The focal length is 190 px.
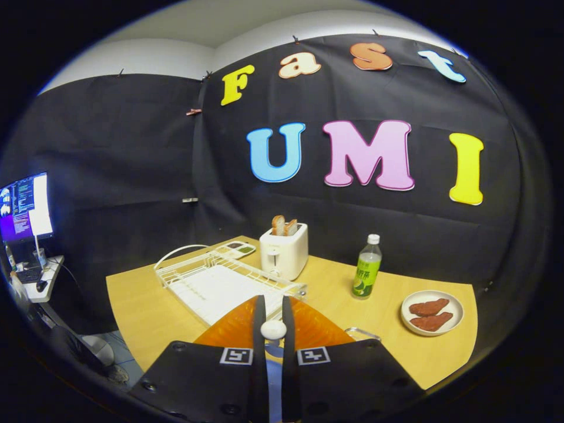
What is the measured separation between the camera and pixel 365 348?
0.058 m

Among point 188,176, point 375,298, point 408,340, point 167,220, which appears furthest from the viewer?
point 188,176

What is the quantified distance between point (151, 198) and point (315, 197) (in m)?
0.872

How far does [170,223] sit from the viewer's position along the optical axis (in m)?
1.004

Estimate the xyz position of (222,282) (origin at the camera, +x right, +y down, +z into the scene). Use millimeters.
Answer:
(-189, 257, 554)

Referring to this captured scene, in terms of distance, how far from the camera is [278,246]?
0.543 m

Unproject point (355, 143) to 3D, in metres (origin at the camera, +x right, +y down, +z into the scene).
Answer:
(0.282, -0.302, 0.657)

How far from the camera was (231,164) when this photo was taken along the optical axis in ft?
3.348

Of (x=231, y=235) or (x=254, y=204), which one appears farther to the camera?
(x=231, y=235)

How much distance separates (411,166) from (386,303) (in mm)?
529

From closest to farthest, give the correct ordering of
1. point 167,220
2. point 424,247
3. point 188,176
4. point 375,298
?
1. point 375,298
2. point 424,247
3. point 167,220
4. point 188,176

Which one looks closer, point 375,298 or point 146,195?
point 375,298

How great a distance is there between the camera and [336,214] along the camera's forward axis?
0.751 meters

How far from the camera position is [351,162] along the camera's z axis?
2.231 feet

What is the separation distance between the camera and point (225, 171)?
41.55 inches

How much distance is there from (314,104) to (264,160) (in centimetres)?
38.6

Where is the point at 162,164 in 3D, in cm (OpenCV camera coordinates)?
(-69.8, -32.5, 94.5)

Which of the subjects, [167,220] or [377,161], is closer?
[377,161]

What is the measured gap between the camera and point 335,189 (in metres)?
0.736

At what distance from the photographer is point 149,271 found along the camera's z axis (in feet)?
1.945

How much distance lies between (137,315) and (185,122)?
4.270 feet

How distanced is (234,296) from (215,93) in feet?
4.535

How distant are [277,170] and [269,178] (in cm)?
6.0
